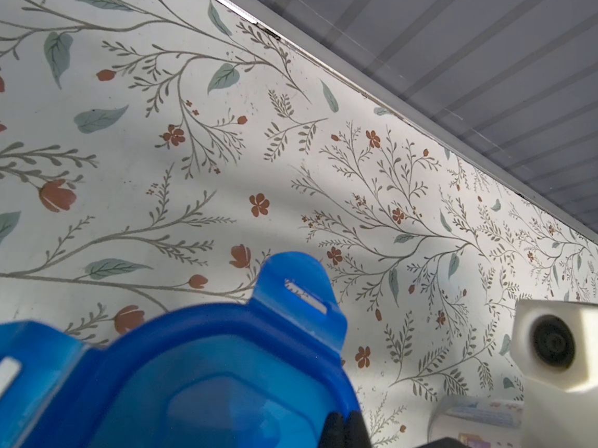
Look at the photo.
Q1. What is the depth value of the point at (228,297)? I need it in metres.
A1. 0.238 m.

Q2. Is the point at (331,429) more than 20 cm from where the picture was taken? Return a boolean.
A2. False

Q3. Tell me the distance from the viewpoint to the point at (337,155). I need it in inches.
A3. 12.4 in.

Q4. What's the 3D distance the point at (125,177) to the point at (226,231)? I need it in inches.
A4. 2.6 in.

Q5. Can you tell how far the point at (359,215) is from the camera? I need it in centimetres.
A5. 31.1 cm.

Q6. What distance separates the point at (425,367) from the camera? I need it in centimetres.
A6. 31.0 cm.

